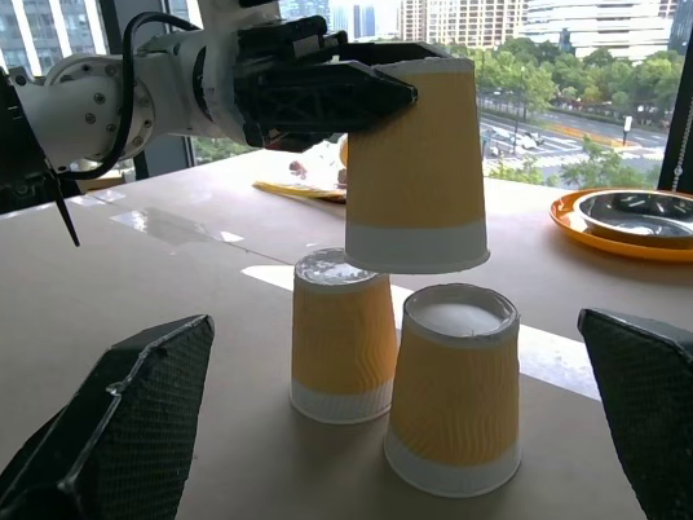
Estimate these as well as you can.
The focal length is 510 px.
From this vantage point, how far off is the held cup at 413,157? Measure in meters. 0.221 meters
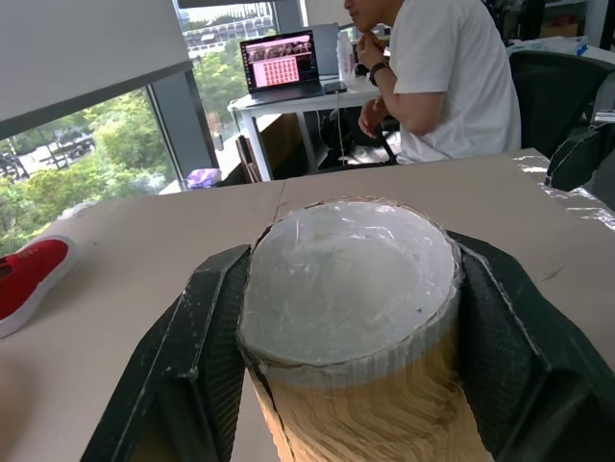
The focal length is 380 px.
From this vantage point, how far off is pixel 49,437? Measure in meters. 0.278 meters
